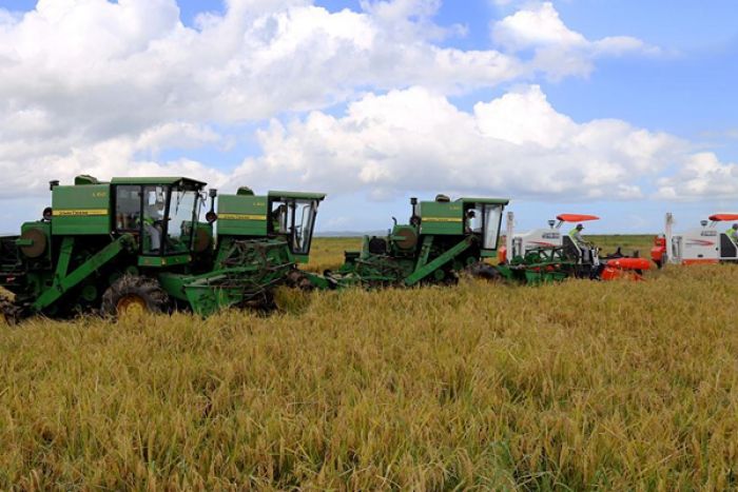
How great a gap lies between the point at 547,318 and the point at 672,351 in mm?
1839

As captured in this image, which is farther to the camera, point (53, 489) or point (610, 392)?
point (610, 392)

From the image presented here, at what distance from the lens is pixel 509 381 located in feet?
12.8

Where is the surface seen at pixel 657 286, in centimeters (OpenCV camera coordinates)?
(528, 73, 943)

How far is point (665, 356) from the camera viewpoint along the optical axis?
15.1 ft

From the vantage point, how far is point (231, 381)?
384 centimetres

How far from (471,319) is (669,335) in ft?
6.60

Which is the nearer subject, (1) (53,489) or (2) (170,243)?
(1) (53,489)

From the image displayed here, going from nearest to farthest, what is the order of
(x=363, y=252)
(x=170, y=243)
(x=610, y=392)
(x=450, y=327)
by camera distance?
(x=610, y=392), (x=450, y=327), (x=170, y=243), (x=363, y=252)

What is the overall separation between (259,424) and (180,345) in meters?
2.44

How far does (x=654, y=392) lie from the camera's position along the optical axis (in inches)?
142

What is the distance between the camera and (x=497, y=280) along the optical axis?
10602mm

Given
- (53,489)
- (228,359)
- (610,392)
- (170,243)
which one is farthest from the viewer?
(170,243)

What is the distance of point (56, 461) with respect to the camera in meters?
2.76

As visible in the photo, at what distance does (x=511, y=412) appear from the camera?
3.25 m

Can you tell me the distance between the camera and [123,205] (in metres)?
8.64

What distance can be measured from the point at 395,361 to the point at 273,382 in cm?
112

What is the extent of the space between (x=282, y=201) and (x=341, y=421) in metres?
9.57

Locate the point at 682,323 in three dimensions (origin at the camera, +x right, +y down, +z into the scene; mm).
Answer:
(3603, 896, 5914)

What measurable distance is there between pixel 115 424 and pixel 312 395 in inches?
46.3

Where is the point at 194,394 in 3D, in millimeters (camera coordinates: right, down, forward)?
(-1196, 1019, 3529)

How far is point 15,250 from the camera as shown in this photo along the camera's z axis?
9.31 meters

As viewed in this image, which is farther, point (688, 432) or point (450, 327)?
point (450, 327)
